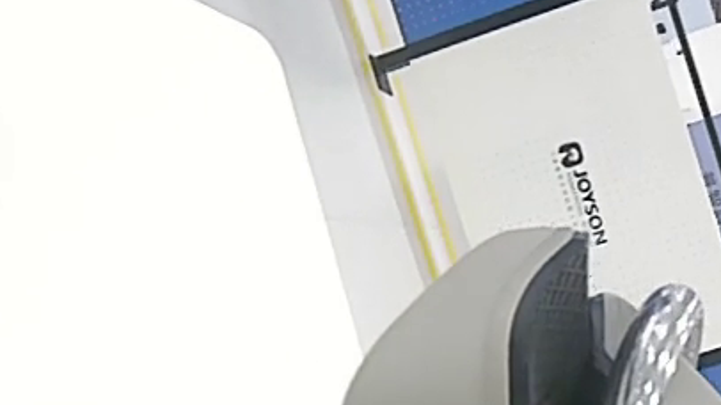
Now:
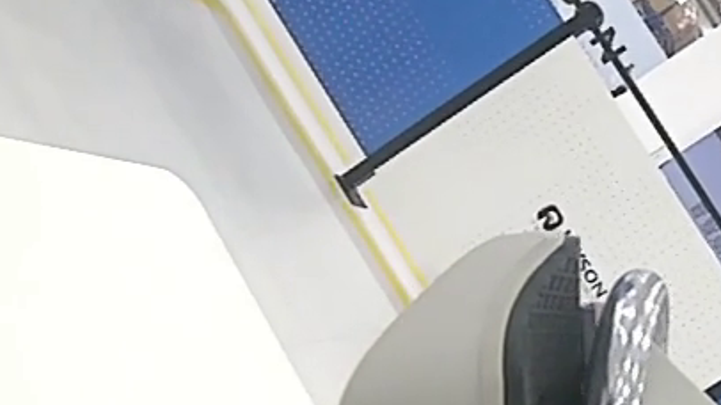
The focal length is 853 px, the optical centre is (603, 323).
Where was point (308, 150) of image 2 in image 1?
[349, 22]
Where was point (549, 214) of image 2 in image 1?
[570, 150]
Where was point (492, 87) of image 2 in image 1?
[545, 9]
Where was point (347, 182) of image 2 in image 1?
[380, 64]
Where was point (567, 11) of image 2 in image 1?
out of view
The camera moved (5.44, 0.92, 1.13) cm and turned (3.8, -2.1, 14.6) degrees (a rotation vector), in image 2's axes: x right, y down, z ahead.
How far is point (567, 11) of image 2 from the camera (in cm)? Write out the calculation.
Same point in image 1: out of view, so can't triangulate
Depth by eye ≈ 307.9 cm
